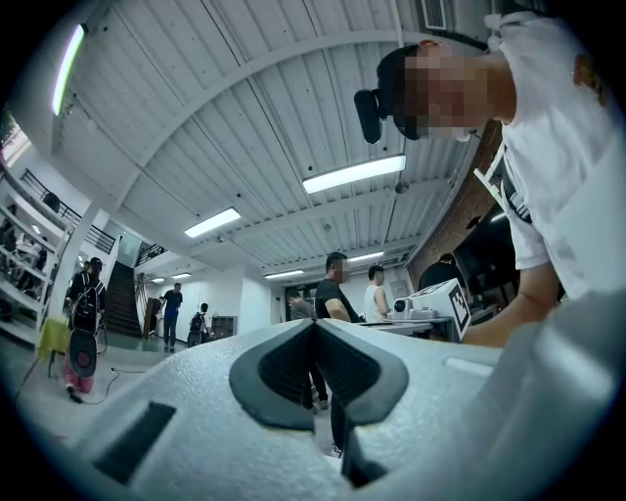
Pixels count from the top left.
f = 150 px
I'd like the distance from the camera to the surface at column 218, row 170. Give it in m. A rough figure will do. Digits only. 1.7
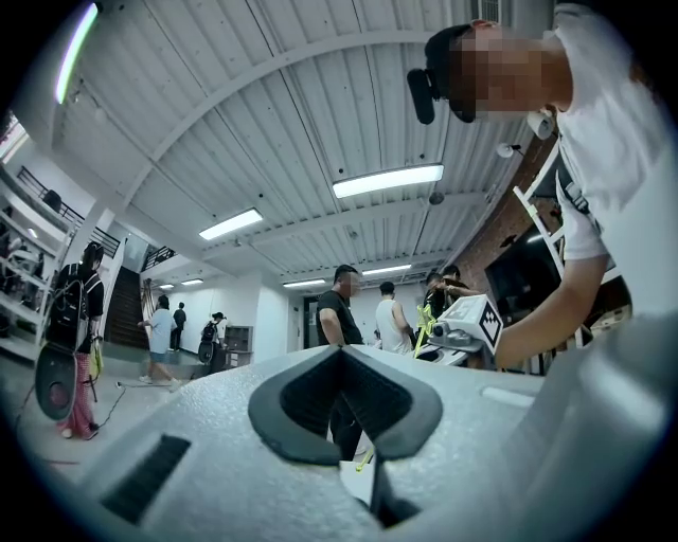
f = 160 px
I'd like the distance from the camera to the surface at column 400, row 262. Give it in m. A rough figure will do. Digits only. 4.2
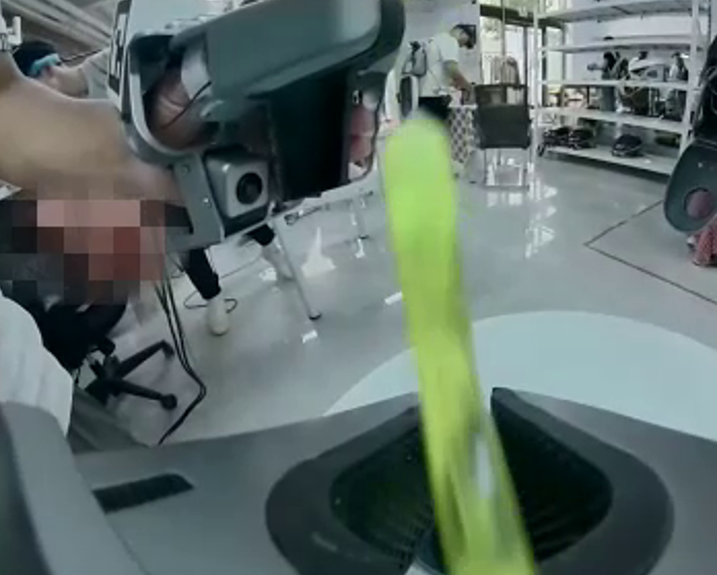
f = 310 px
I'd like the distance from the camera to the surface at column 388, row 271. Give it in m. A rough figure will do. Digits only. 2.0
